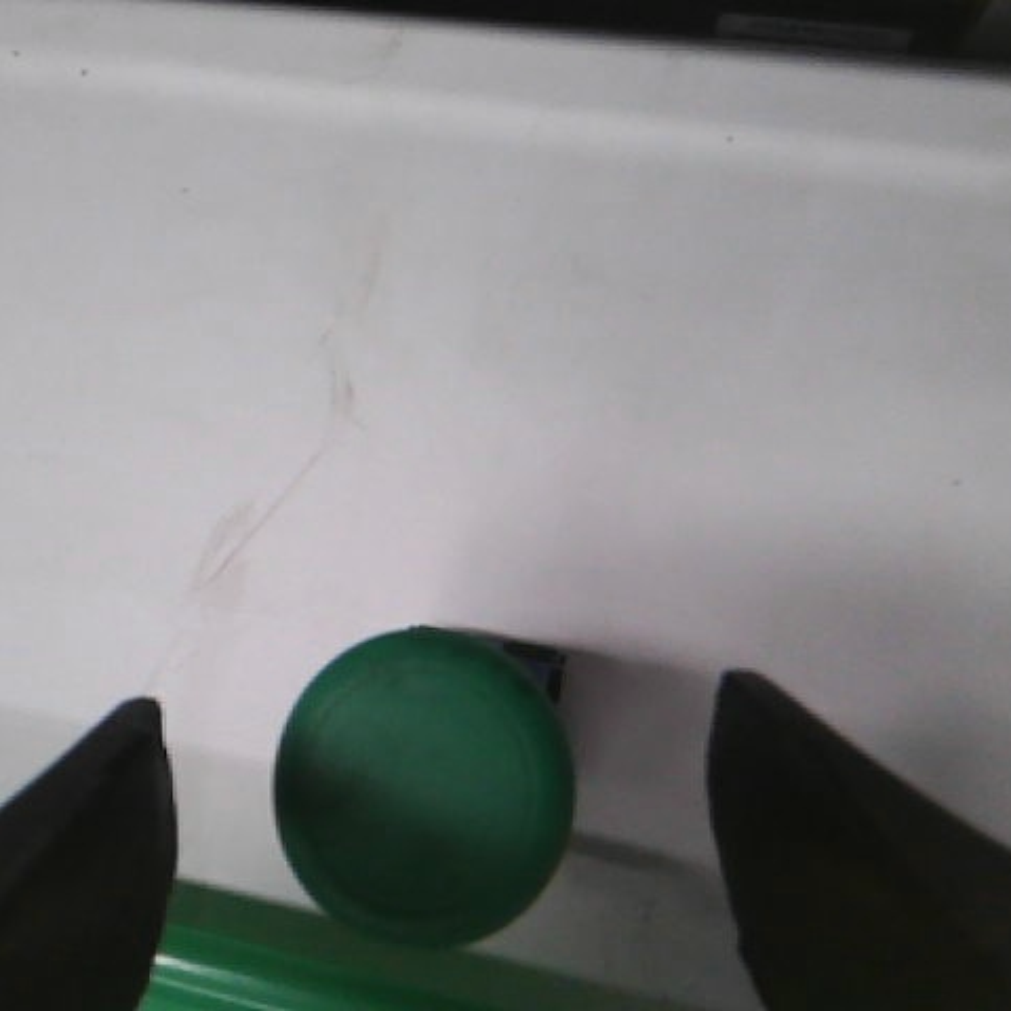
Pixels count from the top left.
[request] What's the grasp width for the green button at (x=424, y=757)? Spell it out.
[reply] thirty-eight millimetres
